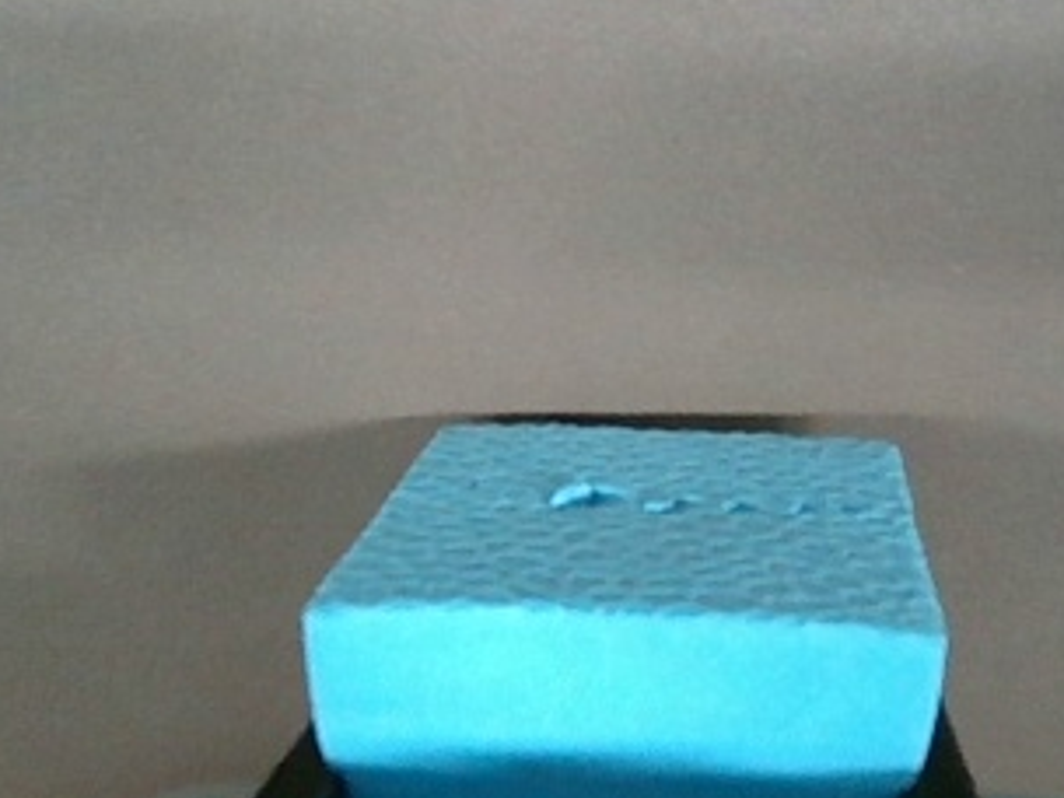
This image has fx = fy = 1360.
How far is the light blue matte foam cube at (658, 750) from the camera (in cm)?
12.9
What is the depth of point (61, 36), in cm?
16.4
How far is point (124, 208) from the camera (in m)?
0.170
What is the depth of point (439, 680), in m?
0.125
